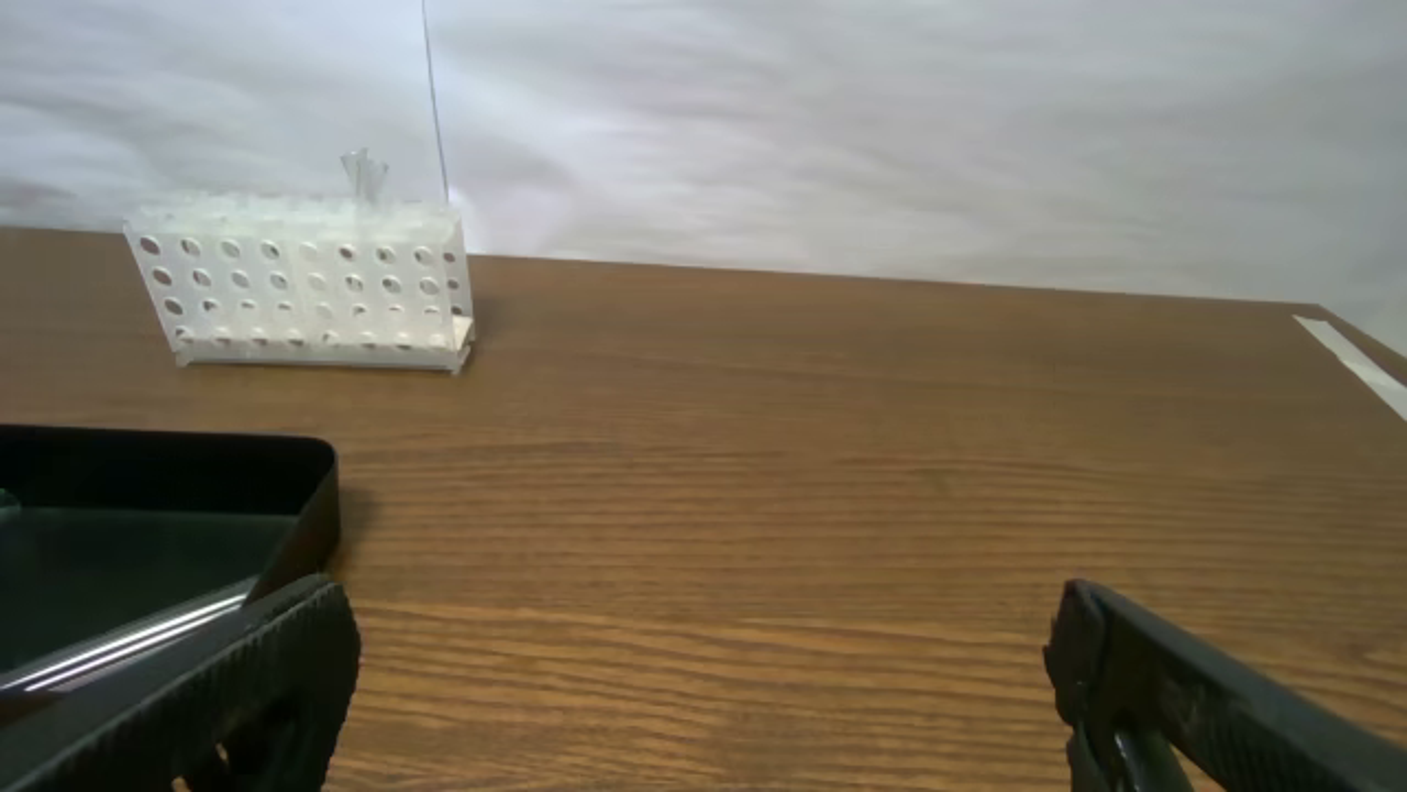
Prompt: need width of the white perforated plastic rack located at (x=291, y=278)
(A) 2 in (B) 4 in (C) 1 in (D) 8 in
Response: (B)

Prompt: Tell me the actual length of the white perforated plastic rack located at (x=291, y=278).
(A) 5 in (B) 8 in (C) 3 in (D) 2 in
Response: (B)

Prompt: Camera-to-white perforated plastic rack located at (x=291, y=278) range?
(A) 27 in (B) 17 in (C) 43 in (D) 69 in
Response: (B)

